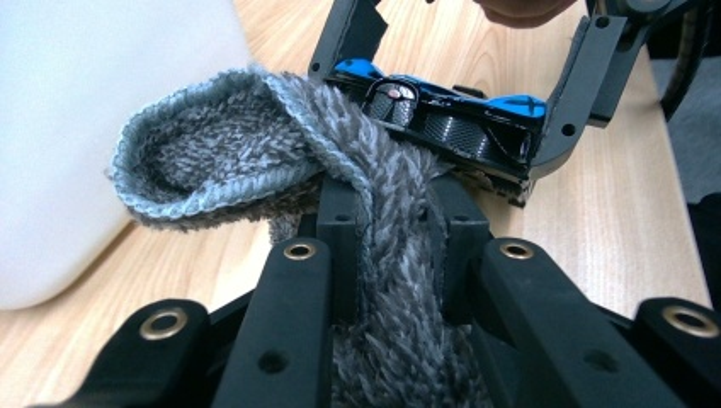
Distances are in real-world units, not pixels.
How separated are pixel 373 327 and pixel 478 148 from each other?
0.194 ft

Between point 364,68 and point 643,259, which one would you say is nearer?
point 364,68

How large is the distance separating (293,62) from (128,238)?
8.08 inches

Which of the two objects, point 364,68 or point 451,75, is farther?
point 451,75

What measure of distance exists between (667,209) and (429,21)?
258 mm

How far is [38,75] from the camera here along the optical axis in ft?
0.566

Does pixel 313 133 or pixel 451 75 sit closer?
pixel 313 133

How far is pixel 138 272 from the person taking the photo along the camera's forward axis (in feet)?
0.719

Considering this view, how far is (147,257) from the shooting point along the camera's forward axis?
0.225 m

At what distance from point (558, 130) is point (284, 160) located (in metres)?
0.069

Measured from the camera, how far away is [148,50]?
0.218m

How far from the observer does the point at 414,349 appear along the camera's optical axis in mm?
79

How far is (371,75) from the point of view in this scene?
0.131 m

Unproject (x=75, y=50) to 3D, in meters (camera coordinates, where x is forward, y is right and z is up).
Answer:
(0.184, -0.143, 0.077)

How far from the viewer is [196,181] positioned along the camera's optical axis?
0.094 meters

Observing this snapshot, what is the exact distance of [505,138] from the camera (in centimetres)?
10.4

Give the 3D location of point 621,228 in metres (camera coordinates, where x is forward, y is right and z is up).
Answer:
(0.199, 0.142, -0.013)
